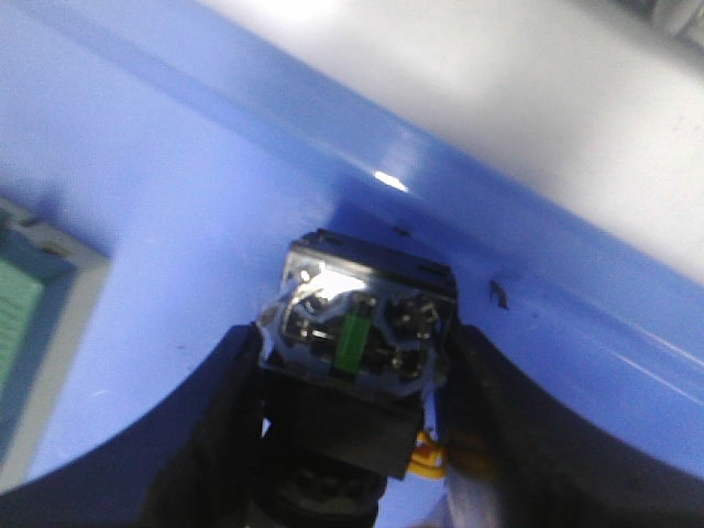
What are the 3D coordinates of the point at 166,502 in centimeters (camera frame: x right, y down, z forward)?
(-2.2, 3.0, 6.3)

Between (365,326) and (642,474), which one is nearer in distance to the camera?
(642,474)

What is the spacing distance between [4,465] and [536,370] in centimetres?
15.6

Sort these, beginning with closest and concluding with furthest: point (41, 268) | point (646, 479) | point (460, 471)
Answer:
point (646, 479) → point (460, 471) → point (41, 268)

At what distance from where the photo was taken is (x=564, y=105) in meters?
0.136

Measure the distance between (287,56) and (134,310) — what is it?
9.1 centimetres

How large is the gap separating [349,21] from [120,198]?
8.0 cm

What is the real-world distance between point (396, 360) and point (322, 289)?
0.066ft

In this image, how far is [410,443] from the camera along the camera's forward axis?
105 mm

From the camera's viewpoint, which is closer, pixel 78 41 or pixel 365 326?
pixel 365 326

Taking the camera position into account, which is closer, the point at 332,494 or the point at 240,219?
the point at 332,494

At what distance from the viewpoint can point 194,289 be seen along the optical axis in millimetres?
155

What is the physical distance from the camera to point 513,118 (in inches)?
5.42

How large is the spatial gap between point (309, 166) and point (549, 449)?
0.299 ft

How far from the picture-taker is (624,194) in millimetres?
137

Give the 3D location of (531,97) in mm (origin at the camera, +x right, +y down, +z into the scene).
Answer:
(45, -36, 136)

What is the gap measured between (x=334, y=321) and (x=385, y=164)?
1.36 inches

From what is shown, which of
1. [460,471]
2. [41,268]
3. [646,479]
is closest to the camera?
[646,479]

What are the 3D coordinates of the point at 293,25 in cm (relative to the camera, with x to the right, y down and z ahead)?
(-1.5, -5.5, 14.1)

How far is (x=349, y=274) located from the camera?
0.108 meters

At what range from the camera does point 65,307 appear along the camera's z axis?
0.474 feet

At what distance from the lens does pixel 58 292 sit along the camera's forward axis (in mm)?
138

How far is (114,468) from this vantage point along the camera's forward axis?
0.220 ft
